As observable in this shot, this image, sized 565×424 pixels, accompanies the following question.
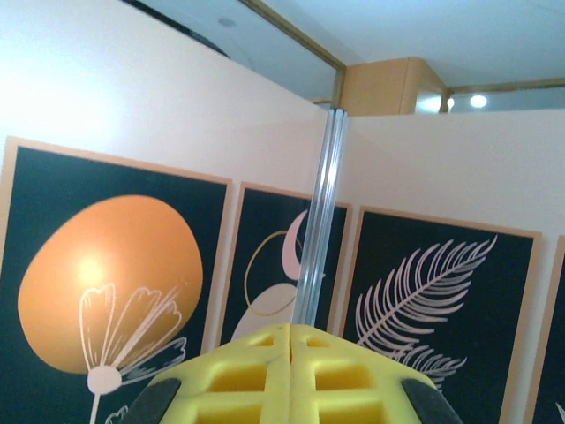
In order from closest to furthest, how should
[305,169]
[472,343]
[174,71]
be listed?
[174,71] → [472,343] → [305,169]

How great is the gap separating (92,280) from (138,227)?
0.093 meters

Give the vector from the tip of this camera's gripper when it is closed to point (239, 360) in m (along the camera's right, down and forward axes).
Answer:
(-0.010, -0.004, -0.023)

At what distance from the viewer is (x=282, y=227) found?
0.749m

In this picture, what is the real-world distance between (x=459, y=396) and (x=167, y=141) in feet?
2.159

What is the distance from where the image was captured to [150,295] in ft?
1.768

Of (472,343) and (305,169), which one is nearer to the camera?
(472,343)

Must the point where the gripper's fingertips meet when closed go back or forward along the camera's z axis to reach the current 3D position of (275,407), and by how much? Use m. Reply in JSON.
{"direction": "back", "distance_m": 0.038}

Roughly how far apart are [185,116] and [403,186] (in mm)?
439

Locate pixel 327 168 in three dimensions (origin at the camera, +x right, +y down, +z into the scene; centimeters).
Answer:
(10.5, -10.4, 79.6)

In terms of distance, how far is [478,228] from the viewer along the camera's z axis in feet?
2.008

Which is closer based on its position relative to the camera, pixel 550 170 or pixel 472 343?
pixel 550 170

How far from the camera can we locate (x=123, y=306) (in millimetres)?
509

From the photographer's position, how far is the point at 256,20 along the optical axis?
107.29 inches

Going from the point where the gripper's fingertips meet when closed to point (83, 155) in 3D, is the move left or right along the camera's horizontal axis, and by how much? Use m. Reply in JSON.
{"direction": "left", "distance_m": 0.251}

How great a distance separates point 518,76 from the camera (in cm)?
292.6

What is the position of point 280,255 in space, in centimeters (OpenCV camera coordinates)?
(-0.1, 9.0, 75.6)

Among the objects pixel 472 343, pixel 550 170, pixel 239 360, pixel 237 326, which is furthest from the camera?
pixel 237 326

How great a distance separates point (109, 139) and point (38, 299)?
0.218 meters

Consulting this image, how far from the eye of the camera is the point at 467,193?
0.627 m

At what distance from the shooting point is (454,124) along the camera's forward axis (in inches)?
25.52

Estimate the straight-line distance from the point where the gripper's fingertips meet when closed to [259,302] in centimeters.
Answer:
65.6

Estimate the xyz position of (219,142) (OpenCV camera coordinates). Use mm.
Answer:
(-104, -120, 589)

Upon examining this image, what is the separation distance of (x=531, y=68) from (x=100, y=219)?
343.6 centimetres

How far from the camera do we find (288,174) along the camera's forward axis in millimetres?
734

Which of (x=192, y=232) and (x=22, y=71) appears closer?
(x=22, y=71)

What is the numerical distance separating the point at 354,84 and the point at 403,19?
91.1cm
